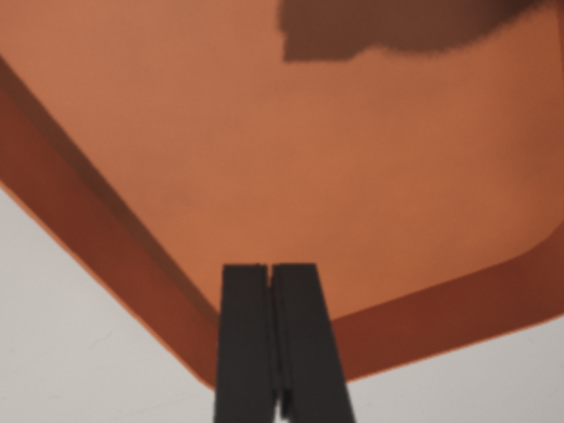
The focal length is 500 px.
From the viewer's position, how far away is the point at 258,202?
0.732 feet

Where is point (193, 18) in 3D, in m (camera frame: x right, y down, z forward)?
(-0.030, -0.066, 0.167)

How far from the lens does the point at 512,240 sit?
25.8cm

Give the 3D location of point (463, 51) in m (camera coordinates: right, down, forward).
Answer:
(0.066, -0.059, 0.188)

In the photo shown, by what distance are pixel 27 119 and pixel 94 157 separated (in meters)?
0.029

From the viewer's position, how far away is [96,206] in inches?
8.17

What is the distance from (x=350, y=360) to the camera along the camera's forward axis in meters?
0.263

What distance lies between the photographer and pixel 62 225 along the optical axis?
0.180 metres

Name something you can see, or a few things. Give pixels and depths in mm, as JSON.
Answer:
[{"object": "tray", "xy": [291, 71], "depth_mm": 184}]

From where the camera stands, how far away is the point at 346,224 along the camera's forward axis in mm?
238

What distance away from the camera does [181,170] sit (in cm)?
20.7

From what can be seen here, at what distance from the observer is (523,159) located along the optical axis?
22.5cm
